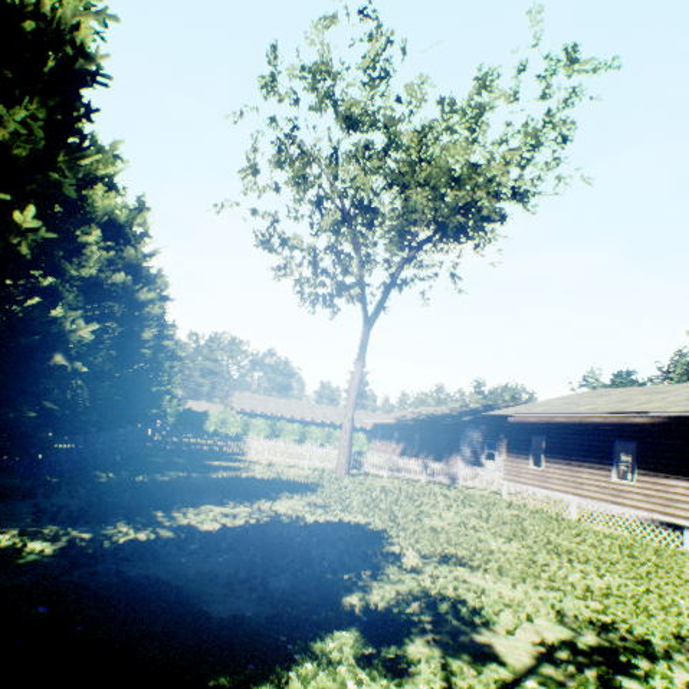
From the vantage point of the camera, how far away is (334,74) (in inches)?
777

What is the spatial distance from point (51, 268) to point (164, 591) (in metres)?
10.5

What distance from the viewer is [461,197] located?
26.0m

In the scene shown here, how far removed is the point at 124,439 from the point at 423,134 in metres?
18.0

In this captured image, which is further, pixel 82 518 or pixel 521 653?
pixel 82 518

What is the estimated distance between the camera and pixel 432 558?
30.2 feet

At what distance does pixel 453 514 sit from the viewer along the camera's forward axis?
16.1 meters

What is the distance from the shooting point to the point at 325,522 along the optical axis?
11.1 metres

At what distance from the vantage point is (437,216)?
25.7 meters

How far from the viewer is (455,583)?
7.49 meters

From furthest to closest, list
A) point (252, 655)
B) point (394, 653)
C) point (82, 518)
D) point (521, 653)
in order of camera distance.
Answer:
point (82, 518)
point (521, 653)
point (394, 653)
point (252, 655)

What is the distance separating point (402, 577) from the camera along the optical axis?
7.41 metres

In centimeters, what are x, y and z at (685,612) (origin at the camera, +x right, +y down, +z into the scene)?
(600, 475, 816)

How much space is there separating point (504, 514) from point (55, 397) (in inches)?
644

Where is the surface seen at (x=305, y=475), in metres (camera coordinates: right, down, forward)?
(-1.91, 6.39, 21.82)

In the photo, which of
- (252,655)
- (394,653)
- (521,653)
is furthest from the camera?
(521,653)

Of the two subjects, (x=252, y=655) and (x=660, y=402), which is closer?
(x=252, y=655)

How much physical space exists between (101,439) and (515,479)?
19492 mm

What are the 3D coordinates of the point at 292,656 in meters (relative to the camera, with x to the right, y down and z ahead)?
(-0.49, 2.97, 4.16)

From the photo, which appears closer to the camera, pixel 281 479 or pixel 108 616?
pixel 108 616

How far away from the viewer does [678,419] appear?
16223 millimetres

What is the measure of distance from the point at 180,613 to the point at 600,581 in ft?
28.5

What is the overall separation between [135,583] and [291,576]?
225 cm
